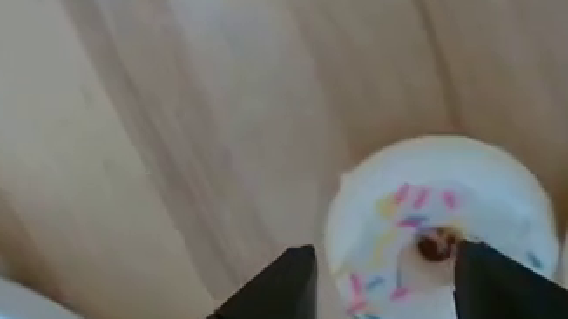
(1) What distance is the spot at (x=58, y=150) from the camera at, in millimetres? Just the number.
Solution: 138
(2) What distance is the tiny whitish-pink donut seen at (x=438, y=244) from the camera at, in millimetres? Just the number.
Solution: 115
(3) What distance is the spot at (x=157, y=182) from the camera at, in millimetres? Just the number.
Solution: 137
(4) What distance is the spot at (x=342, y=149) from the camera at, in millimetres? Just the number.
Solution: 128
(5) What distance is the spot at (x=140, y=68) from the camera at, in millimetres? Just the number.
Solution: 128
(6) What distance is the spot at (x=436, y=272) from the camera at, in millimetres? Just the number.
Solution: 118
